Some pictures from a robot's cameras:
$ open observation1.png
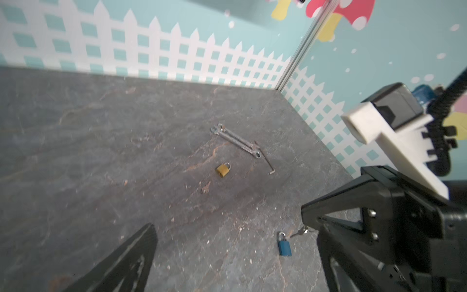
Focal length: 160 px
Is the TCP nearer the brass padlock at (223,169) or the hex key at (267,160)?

the brass padlock

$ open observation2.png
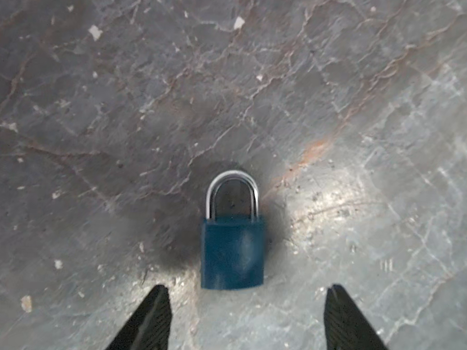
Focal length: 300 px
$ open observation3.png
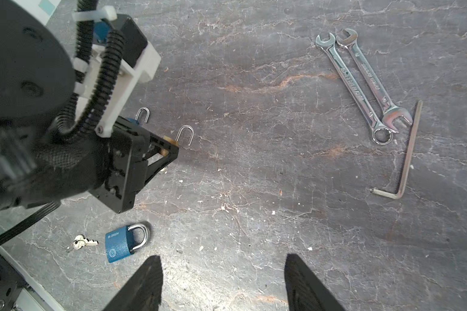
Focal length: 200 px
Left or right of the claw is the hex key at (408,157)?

right

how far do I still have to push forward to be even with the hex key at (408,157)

5.4 in

